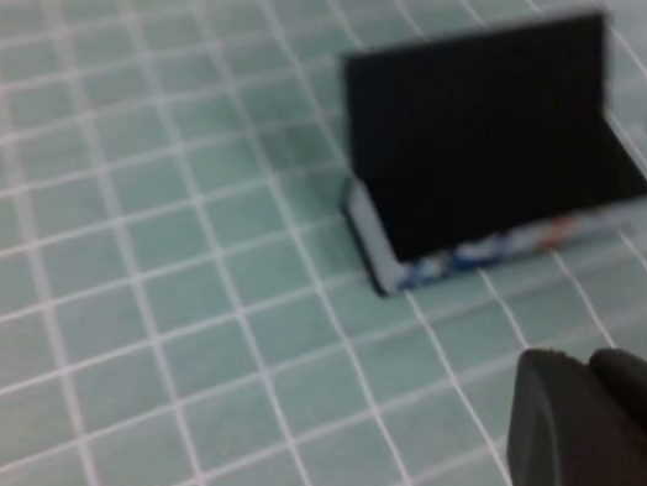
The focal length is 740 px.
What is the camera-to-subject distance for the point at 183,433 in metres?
0.359

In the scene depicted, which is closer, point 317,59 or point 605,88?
point 605,88

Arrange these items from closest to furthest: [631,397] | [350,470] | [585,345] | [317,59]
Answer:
[631,397], [350,470], [585,345], [317,59]

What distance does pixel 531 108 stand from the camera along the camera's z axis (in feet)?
1.368

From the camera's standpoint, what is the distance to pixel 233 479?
35.1 centimetres

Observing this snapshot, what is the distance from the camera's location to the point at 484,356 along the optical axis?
1.294 ft

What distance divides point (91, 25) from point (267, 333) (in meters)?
0.246

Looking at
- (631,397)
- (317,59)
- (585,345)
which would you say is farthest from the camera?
(317,59)

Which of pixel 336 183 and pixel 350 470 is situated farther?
pixel 336 183

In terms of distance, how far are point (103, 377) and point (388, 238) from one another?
161 mm

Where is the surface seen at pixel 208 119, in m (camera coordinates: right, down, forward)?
(-0.071, -0.076, 0.456)

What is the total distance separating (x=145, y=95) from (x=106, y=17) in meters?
0.072

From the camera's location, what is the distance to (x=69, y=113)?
44.9 centimetres

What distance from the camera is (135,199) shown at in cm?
42.3

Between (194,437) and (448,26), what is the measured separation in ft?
1.055

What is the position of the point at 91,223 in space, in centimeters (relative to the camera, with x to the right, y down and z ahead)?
(-12.9, -1.1, 41.2)

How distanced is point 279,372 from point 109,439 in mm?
89

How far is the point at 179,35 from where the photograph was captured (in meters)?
0.489

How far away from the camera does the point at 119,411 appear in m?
0.362

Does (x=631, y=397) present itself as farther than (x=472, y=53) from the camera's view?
No

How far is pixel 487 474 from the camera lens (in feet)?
1.193

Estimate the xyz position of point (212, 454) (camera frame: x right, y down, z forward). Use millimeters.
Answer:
(-53, 101, 356)

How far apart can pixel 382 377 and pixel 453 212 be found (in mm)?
96
